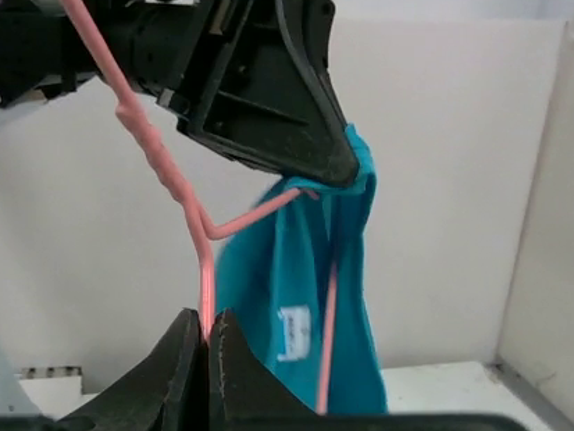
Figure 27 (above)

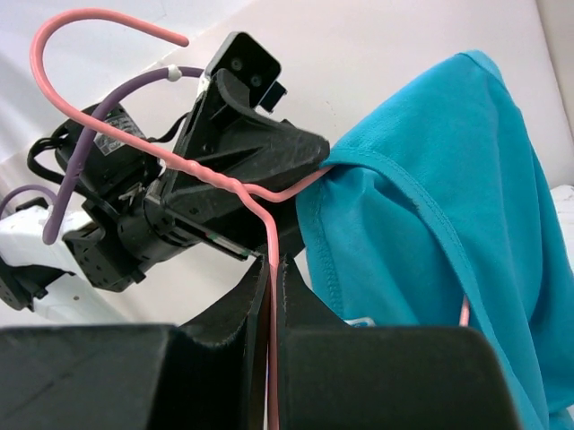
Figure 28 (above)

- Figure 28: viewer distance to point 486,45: 62.0 centimeters.
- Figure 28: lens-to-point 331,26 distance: 61.2 centimeters.
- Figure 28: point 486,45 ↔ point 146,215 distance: 66.0 centimeters.
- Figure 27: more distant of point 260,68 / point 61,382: Point 61,382.
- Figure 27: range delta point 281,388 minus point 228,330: -3.2 centimeters.
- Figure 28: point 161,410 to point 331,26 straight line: 68.3 centimeters.
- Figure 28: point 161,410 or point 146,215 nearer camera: Point 161,410.
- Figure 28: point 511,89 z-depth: 64.5 centimeters.
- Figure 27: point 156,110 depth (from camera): 75.2 centimeters.
